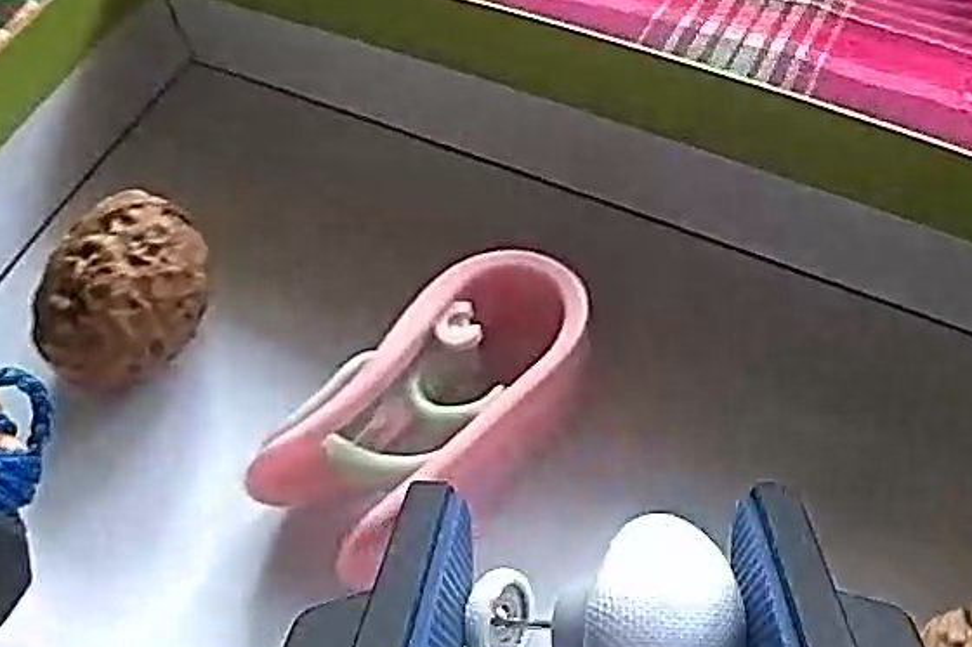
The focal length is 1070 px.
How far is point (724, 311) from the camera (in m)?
0.15
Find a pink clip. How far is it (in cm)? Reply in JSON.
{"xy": [467, 380], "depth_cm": 13.9}
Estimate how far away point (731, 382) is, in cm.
14.8
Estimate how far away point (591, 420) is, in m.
0.15
